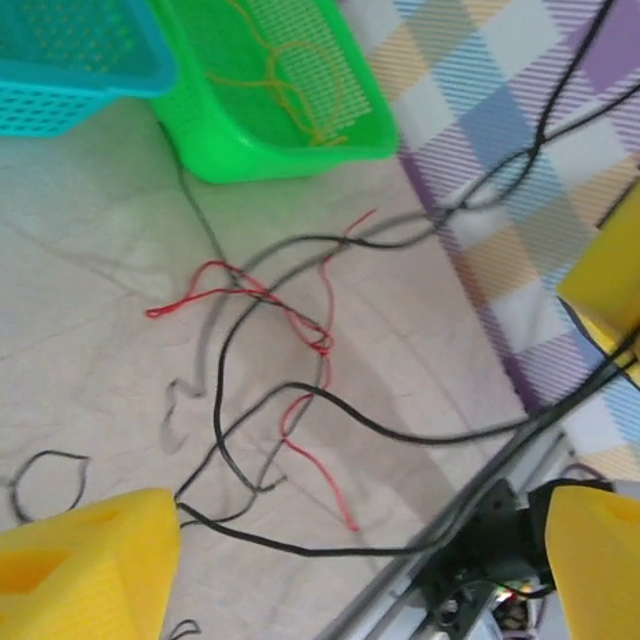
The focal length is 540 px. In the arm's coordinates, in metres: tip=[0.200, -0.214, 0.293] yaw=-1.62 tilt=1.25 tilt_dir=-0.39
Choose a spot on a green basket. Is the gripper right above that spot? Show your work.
Green basket: at (233, 132)
Going straight down, the gripper lands: left of the picture
Gap right in the picture ~ 0.032 m
Gap up in the picture ~ 0.317 m
Picture right, in the arm's axes = (cos(yaw), sin(yaw)) = (cos(-1.62), sin(-1.62)) = (-0.049, -0.999)
Picture up, in the arm's axes = (-sin(yaw), cos(yaw)) = (0.999, -0.049)
Move = gap right * picture right + gap up * picture up = 0.032 * (-0.049, -0.999) + 0.317 * (0.999, -0.049) = (0.315, -0.048) m
Target = tip + move = (0.200, -0.214) + (0.315, -0.048) = (0.515, -0.262) m
Length of the move = sqrt(0.315**2 + (-0.048)**2) = 0.319 m
Lined up (within 0.02 m)? 0.319 >= 0.02, so no
